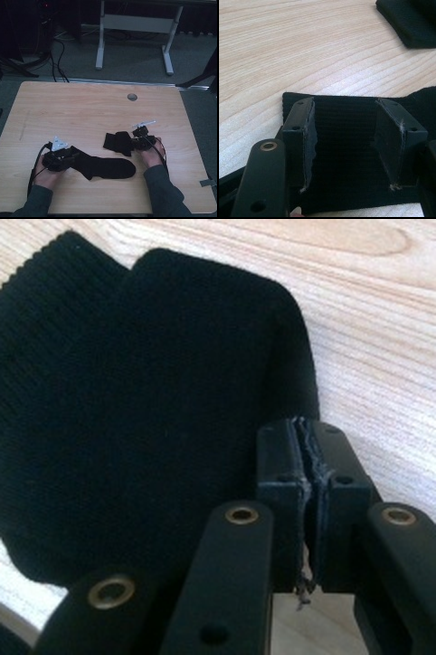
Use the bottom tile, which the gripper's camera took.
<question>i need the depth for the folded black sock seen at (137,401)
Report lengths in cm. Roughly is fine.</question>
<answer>~9 cm</answer>
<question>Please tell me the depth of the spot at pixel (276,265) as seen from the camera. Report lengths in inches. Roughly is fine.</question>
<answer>~5 in</answer>
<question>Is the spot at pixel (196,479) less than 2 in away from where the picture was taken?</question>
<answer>no</answer>
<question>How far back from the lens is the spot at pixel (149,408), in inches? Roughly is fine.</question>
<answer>~4 in</answer>
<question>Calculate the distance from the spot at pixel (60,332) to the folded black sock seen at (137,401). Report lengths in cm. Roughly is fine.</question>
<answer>~5 cm</answer>
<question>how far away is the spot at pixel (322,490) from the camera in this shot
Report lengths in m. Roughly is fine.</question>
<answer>~0.07 m</answer>
